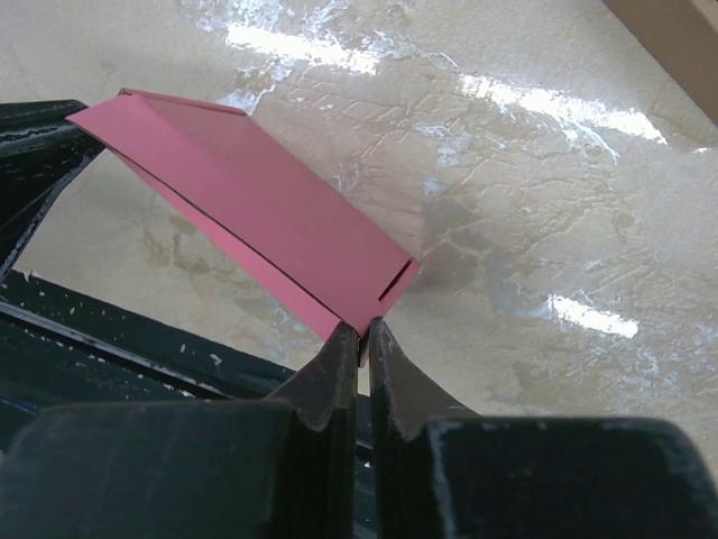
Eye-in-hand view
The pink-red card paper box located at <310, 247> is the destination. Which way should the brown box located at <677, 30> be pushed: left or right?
left
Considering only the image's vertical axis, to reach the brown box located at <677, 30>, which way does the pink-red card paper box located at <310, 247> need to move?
up
